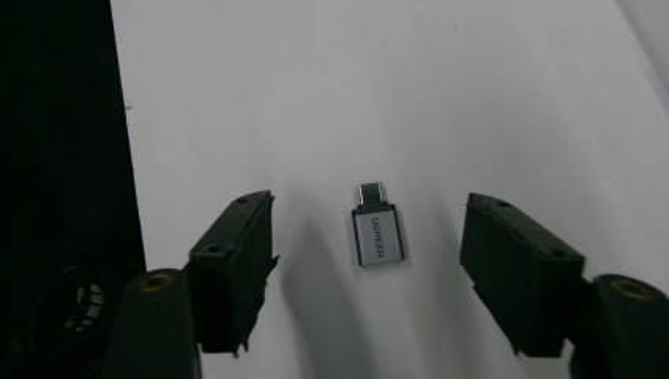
> How far does the camera sit from the small dark adapter? Answer in centimeters.
11cm
> Compute the real length of the small dark adapter. Answer in centimeters.
3cm
